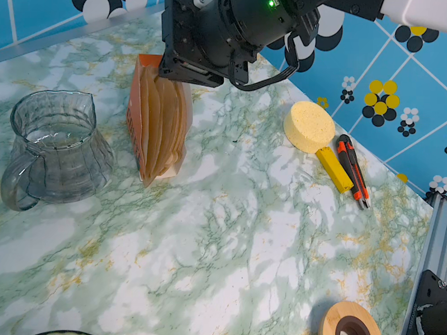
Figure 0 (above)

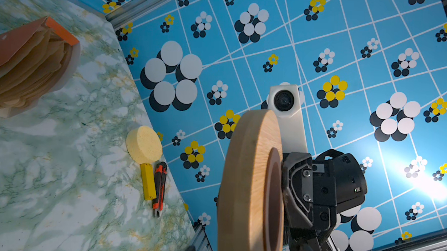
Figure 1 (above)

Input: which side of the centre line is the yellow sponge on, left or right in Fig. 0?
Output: right
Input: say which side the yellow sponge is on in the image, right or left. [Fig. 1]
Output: left
